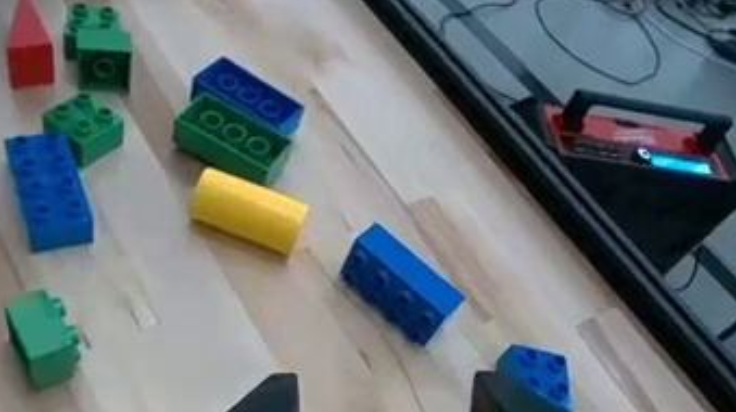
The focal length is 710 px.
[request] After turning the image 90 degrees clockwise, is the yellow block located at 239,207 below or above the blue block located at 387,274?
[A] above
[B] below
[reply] A
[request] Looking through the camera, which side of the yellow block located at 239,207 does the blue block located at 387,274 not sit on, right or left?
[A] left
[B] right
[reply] A
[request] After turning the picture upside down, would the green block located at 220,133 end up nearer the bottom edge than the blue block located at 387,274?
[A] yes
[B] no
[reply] A
